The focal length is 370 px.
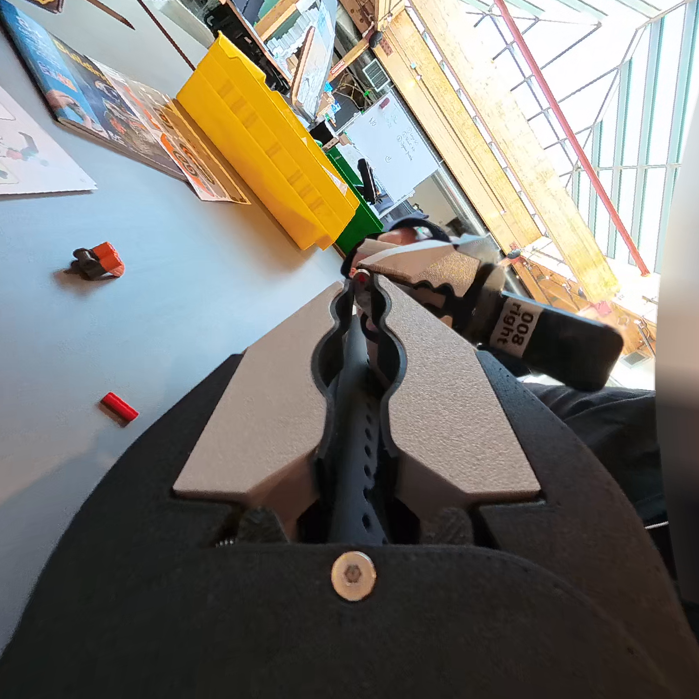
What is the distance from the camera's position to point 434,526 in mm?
61

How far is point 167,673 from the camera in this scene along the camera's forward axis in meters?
0.047

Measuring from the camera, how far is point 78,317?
18.4 cm

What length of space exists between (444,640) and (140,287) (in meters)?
0.240

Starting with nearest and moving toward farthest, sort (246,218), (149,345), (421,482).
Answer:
(421,482) < (149,345) < (246,218)

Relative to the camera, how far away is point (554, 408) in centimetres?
40.6

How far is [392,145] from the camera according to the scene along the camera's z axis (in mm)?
3578

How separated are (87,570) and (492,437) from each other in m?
0.069

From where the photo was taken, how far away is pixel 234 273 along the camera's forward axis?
0.343 meters

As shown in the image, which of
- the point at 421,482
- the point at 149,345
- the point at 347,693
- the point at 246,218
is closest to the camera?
the point at 347,693

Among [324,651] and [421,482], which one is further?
[421,482]

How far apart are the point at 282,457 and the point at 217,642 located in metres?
0.028

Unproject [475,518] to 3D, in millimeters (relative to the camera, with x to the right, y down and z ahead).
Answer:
(21, 27, 64)

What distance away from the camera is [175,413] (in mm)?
83

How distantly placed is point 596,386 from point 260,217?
43.2cm

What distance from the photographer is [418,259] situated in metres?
0.174

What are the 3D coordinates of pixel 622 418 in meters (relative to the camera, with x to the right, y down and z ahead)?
(0.260, 0.062, 0.352)

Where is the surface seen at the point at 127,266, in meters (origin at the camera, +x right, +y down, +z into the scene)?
(-0.134, -0.053, 0.231)

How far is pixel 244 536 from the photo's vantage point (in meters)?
0.062

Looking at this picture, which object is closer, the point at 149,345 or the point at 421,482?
the point at 421,482

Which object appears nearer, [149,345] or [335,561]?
[335,561]

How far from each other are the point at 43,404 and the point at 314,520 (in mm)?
146

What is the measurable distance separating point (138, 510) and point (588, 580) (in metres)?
0.070
